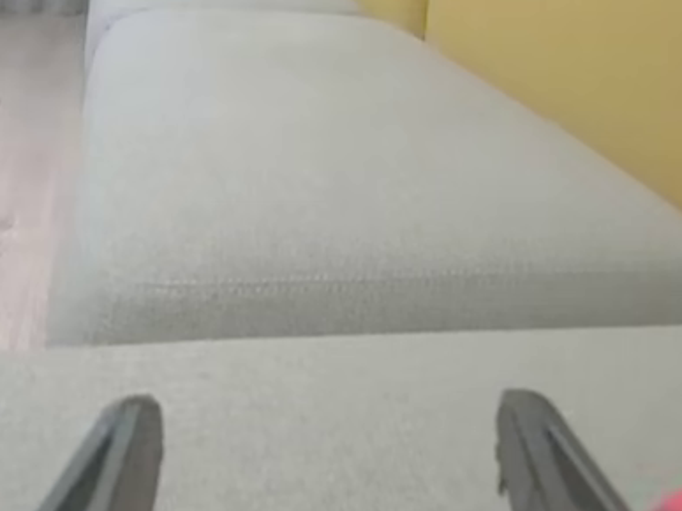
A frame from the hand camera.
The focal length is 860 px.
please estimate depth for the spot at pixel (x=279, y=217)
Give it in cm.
68.3 cm
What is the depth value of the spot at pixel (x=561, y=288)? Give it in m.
0.675 m
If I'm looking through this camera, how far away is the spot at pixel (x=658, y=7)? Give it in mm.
938 mm
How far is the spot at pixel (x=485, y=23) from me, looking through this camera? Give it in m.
1.391 m
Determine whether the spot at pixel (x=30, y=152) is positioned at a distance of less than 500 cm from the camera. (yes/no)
Yes
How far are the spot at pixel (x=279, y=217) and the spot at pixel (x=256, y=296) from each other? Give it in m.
0.085 m
